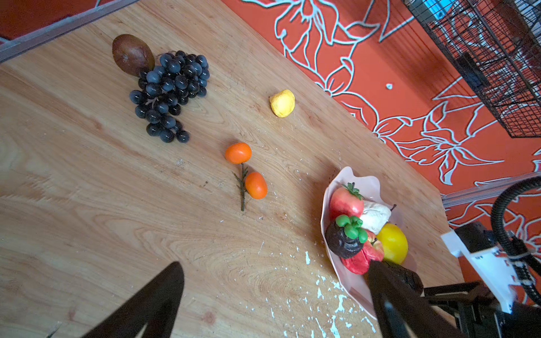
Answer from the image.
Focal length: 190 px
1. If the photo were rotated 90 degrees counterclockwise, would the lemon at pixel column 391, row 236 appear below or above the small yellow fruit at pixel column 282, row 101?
Above.
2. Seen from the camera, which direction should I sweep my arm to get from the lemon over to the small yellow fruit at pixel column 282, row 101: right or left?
Left.
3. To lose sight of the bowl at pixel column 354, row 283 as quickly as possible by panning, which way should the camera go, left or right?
Left.
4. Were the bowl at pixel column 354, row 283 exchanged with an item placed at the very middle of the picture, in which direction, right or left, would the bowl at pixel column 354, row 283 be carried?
Left.
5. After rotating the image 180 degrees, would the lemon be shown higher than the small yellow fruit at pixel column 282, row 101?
Yes.
